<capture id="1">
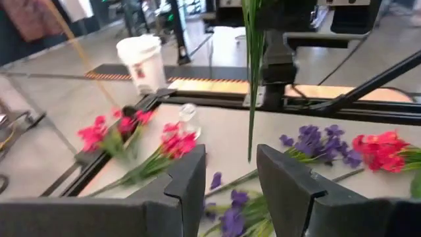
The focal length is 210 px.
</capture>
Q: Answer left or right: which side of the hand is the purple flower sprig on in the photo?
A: right
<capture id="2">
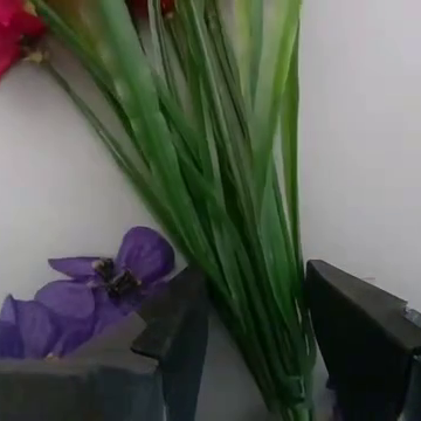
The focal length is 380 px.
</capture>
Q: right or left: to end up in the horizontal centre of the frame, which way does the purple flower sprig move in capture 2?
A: right
